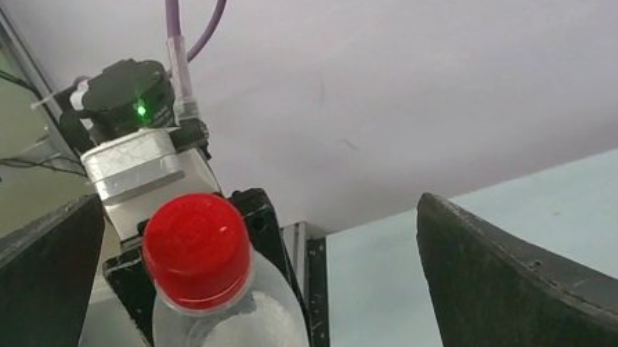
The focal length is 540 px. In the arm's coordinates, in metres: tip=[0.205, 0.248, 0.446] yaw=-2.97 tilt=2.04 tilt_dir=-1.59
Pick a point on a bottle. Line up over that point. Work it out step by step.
Bottle: pixel (231, 342)
Going straight down, the gripper lands: below the picture
Error right in the picture ≈ -0.032 m
Error up in the picture ≈ 0.018 m
Picture right, in the arm's axes = (cos(yaw), sin(yaw)) = (cos(-2.97), sin(-2.97)) = (-0.985, -0.171)
Picture up, in the arm's axes = (-sin(yaw), cos(yaw)) = (0.171, -0.985)
Move = error right × picture right + error up × picture up = -0.032 × (-0.985, -0.171) + 0.018 × (0.171, -0.985) = (0.035, -0.012) m
New position = tip + move = (0.205, 0.248) + (0.035, -0.012) = (0.240, 0.236) m
Distance to move = √(0.035² + (-0.012)²) = 0.037 m
Lined up to begin with (within 0.02 m)? 0.037 ≥ 0.02, so no
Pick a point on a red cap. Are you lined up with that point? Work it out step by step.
Red cap: pixel (197, 248)
Going straight down, the gripper lands: below the picture
Error right in the picture ≈ -0.023 m
Error up in the picture ≈ 0.004 m
Picture right, in the arm's axes = (cos(yaw), sin(yaw)) = (cos(-2.97), sin(-2.97)) = (-0.985, -0.171)
Picture up, in the arm's axes = (-sin(yaw), cos(yaw)) = (0.171, -0.985)
Move = error right × picture right + error up × picture up = -0.023 × (-0.985, -0.171) + 0.004 × (0.171, -0.985) = (0.023, 0.000) m
New position = tip + move = (0.205, 0.248) + (0.023, 0.000) = (0.228, 0.248) m
Distance to move = √(0.023² + 0.000²) = 0.023 m
Lined up (within 0.02 m)? 0.023 ≥ 0.02, so no
